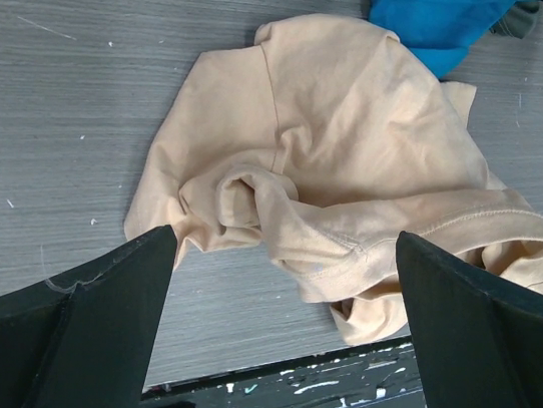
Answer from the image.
Please tell me whether pixel 434,92 or pixel 74,396 is farther from the camera. Answer: Pixel 434,92.
Does pixel 444,269 fall at a range of less than 20 centimetres from the camera? Return a boolean. Answer: True
What distance is pixel 285,22 from the camera at? Say it as you would aloud. Answer: Twenty-nine centimetres.
For my depth test, please say which of pixel 375,325 and pixel 117,309 is the farther object. Answer: Pixel 375,325.
